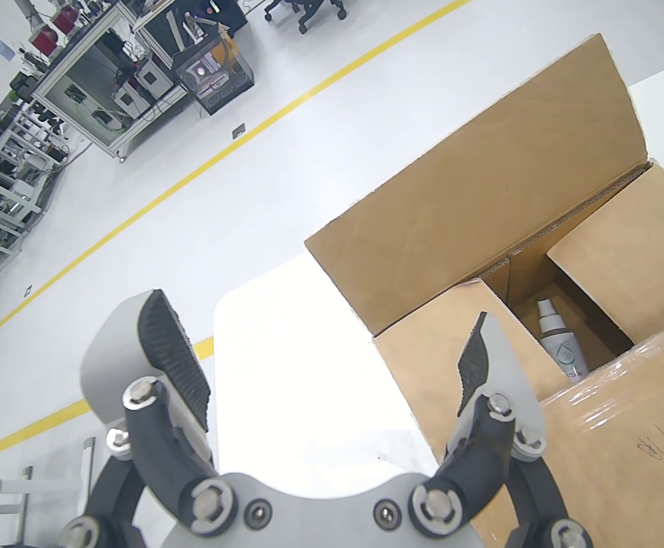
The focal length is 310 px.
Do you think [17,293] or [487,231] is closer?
[487,231]

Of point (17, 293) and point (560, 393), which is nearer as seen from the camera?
point (560, 393)

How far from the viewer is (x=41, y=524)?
4.559ft

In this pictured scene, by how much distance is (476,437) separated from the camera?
7.4cm

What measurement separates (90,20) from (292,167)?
2472 mm

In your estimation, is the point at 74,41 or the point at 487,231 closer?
the point at 487,231

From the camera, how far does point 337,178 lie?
1597 mm

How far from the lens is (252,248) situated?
163.8 cm

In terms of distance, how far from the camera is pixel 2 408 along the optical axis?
6.952 feet

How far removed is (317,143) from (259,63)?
1414 mm

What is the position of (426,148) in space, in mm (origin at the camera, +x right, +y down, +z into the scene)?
(430, -573, 1430)

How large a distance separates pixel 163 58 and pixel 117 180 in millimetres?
1182

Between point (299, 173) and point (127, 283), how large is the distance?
1.410 m

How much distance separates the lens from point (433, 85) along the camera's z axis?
1.601 metres

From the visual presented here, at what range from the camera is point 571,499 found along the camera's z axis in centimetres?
19.0

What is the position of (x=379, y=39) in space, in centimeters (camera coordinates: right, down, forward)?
(30.1, -150.3, 200.9)

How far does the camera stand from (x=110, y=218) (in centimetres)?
261.6
